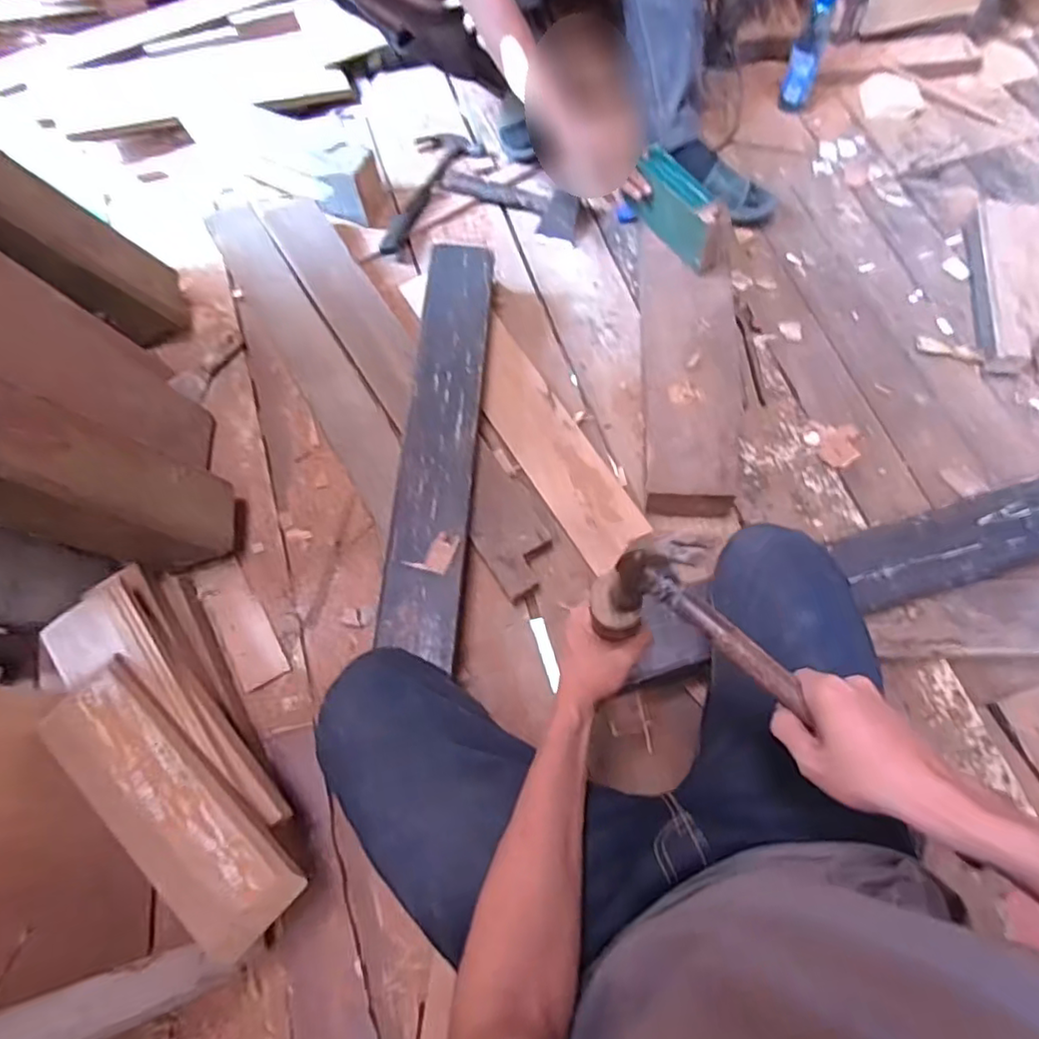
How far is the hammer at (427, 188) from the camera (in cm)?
116.5
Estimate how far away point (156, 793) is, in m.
0.65
